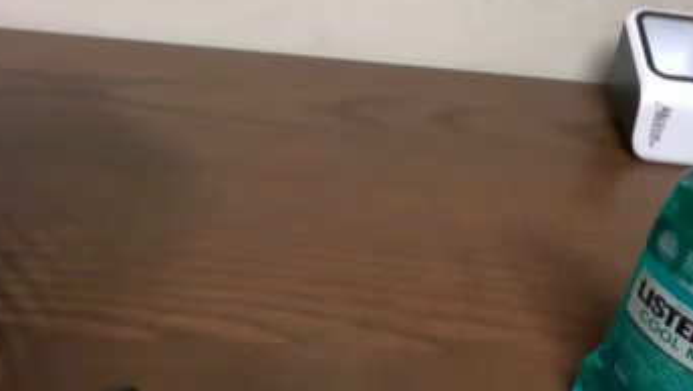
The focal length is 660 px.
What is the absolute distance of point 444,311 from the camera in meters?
0.348

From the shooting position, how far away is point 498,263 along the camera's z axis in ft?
1.255

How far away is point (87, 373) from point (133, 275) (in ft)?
0.212

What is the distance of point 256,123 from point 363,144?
0.266 feet

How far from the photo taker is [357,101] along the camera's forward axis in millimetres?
544

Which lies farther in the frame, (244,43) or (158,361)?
(244,43)

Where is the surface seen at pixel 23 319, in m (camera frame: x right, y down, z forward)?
(-0.151, 0.059, 0.340)

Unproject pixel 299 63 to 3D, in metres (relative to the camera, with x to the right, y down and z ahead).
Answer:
(-0.039, -0.117, 0.597)

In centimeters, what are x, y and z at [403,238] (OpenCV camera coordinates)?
(3.6, 2.6, 39.8)

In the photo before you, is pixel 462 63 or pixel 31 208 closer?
pixel 31 208

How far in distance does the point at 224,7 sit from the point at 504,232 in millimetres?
335

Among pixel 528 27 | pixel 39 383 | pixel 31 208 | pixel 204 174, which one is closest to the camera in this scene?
pixel 39 383

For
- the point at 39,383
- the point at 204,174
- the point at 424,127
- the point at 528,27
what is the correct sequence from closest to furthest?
the point at 39,383 < the point at 204,174 < the point at 424,127 < the point at 528,27

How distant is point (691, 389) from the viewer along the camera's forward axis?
0.228 metres

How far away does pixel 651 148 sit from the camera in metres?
0.475

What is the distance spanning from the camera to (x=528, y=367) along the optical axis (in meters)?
0.317

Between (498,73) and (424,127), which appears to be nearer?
(424,127)

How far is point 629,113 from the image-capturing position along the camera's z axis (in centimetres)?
48.6

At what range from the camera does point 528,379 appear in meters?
0.312

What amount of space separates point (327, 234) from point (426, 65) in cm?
26.8

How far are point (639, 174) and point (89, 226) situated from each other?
37.5 centimetres

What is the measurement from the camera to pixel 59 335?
0.332m

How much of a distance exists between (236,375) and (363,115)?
0.265m
